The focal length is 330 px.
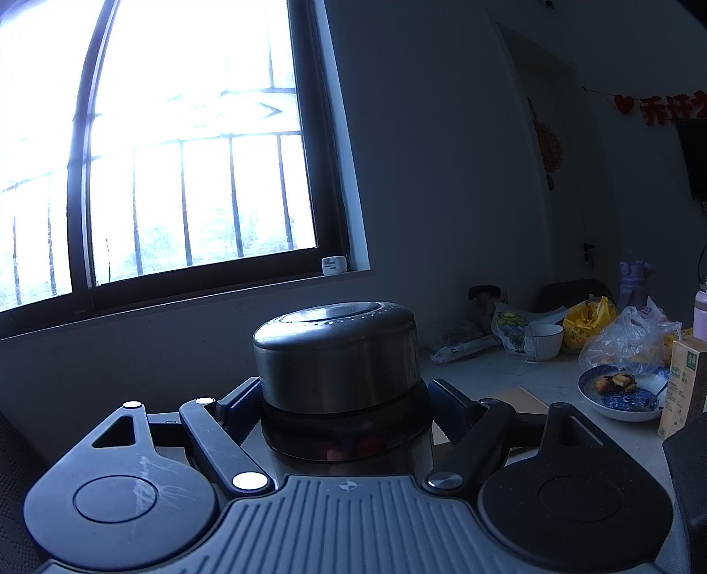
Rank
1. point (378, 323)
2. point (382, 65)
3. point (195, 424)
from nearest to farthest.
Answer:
point (195, 424), point (378, 323), point (382, 65)

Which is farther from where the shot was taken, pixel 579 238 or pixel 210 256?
pixel 579 238

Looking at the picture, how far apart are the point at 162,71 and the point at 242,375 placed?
938 millimetres

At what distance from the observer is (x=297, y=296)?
738mm

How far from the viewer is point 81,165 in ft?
2.020

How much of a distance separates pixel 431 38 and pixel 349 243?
0.886m

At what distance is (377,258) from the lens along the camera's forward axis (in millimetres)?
813

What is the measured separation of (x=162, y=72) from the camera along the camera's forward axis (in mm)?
696

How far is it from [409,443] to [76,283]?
2.924 feet

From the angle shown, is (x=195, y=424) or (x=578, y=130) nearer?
(x=195, y=424)

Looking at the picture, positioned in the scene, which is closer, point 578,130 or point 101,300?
point 101,300

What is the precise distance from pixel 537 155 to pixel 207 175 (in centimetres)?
125.6

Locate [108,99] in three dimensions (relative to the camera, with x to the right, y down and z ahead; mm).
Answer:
(-717, -628, 636)

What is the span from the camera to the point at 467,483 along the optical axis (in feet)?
0.200

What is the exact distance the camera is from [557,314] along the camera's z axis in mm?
707

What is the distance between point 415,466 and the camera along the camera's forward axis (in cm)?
11.1

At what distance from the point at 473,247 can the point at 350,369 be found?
36.84 inches

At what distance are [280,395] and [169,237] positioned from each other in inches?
32.57

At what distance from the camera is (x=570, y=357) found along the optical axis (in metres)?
0.588

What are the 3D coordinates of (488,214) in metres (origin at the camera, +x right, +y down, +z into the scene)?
(0.454, -0.305, 0.964)

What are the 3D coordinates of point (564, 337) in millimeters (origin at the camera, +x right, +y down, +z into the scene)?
(477, 63, 615)

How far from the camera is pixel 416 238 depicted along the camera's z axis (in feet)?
2.810

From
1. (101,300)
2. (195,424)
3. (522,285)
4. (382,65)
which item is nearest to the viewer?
(195,424)
